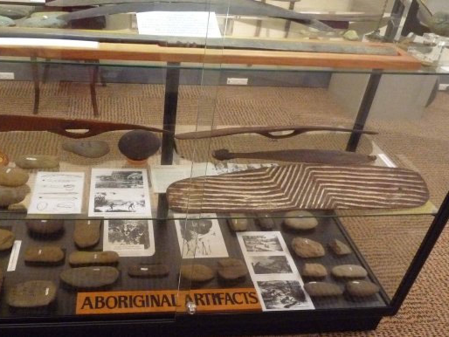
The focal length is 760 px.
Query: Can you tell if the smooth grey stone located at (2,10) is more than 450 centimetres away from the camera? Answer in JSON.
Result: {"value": false}
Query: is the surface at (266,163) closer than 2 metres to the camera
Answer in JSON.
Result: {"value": false}
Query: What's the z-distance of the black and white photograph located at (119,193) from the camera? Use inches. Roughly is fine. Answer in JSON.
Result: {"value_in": 103}
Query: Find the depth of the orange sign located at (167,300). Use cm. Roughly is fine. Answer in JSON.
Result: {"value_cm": 282}
